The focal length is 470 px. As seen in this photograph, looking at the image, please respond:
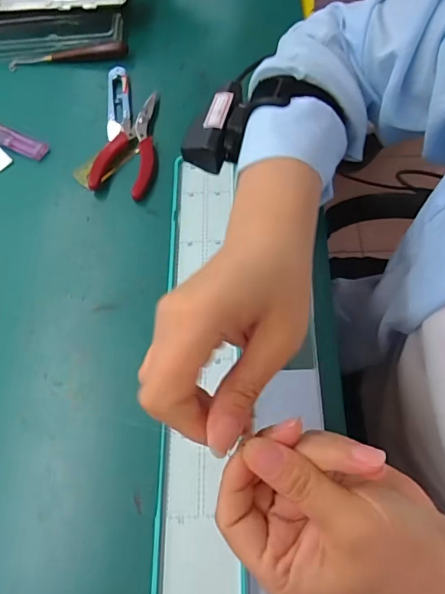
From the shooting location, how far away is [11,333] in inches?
15.07

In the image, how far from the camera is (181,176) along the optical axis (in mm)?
423

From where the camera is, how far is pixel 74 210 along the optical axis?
0.421 m

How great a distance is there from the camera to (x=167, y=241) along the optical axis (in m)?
0.401

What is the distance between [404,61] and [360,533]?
0.267m

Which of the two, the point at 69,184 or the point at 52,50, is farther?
the point at 52,50

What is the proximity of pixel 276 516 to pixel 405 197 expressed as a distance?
0.426 meters

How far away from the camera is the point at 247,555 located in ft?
0.765

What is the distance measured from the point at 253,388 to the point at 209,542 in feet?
0.486

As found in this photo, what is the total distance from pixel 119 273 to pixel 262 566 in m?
0.241

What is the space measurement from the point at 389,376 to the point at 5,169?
0.406 metres

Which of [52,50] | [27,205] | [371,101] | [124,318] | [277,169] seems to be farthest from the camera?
[52,50]

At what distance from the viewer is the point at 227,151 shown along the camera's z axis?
0.346 meters

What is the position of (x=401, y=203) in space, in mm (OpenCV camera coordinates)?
(217, -114, 550)

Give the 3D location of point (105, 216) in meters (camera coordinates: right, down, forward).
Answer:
(-0.104, -0.074, 0.417)

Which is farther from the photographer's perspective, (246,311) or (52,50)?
(52,50)

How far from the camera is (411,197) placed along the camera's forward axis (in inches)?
21.50

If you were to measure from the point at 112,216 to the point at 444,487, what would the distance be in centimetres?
33.4

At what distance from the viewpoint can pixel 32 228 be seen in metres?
0.417

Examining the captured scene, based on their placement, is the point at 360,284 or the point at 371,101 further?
the point at 360,284

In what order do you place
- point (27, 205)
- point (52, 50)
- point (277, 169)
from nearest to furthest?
point (277, 169) → point (27, 205) → point (52, 50)

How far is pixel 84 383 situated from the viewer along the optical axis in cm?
36.5

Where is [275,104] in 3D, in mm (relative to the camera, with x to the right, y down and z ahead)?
(35, -129, 299)
